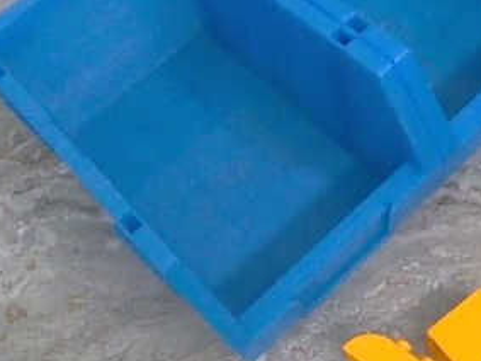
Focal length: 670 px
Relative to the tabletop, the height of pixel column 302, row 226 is 0 cm.
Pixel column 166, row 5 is 5 cm above the tabletop.
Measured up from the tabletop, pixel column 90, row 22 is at 8 cm.
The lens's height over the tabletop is 39 cm.
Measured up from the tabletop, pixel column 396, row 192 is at 5 cm.
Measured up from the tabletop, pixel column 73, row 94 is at 4 cm.
